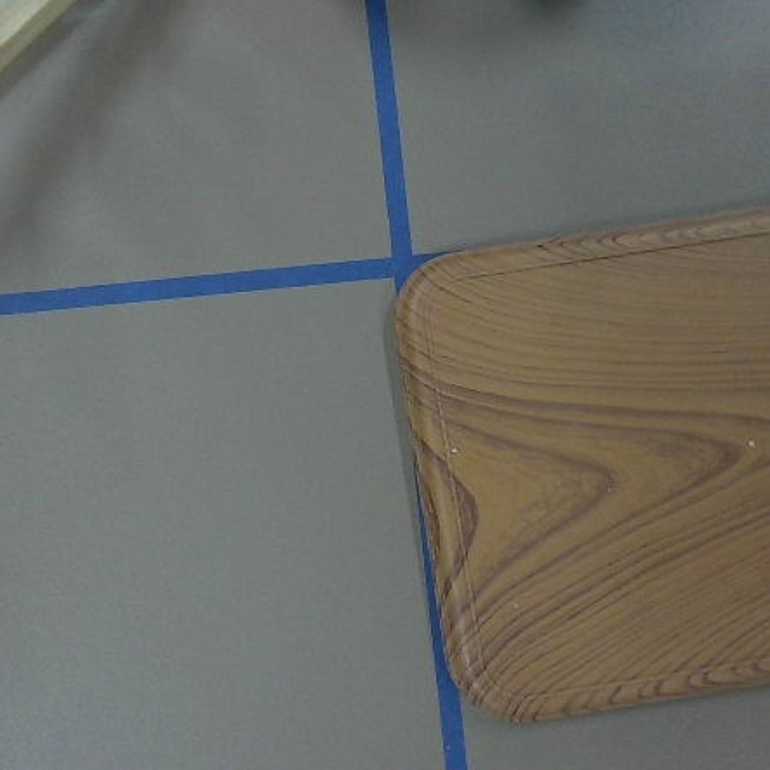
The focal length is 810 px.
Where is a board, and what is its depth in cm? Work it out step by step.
Position in the image: (645, 405)
Edge pixels: (634, 230), (702, 691)
Span in pixels = √((702 − 634)² + (691 − 230)²) = 466 px
Actual span ≈ 21.1 cm
Depth = focal length × actual span ÷ span in pixels = 810 × 21.1 ÷ 466 = 36.7 cm
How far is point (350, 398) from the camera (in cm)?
38.5
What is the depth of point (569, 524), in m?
0.368
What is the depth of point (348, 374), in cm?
38.6
